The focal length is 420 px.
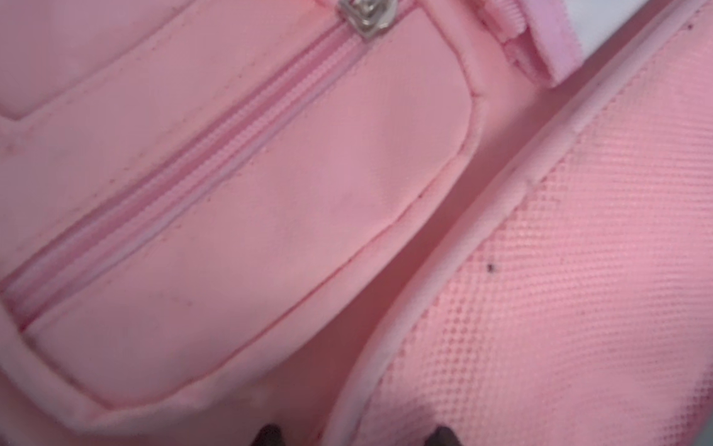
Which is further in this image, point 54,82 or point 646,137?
point 646,137

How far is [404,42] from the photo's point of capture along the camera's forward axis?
0.102 metres

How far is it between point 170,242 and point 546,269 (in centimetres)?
9.1

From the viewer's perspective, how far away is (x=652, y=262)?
0.422 feet

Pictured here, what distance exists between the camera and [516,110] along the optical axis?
0.121 meters

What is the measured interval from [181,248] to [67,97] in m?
0.036

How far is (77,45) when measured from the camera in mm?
81

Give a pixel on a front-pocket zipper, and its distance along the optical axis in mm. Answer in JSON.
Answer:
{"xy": [171, 176], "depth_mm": 85}

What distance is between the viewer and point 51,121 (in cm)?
7.9

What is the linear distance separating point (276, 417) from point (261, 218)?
44 millimetres

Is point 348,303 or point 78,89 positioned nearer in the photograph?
point 78,89

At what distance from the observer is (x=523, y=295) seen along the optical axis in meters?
0.111

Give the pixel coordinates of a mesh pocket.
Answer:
(597, 274)

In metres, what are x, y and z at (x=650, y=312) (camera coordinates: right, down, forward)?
(0.087, 0.024, 0.131)

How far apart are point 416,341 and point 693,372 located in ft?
0.330

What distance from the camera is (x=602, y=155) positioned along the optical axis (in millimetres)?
117

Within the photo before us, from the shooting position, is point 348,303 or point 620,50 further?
point 620,50

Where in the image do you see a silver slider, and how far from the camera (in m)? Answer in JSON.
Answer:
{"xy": [364, 9], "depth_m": 0.096}

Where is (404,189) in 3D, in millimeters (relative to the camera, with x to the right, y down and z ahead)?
(12, -8, 102)

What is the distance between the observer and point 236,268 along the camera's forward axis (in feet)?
0.300
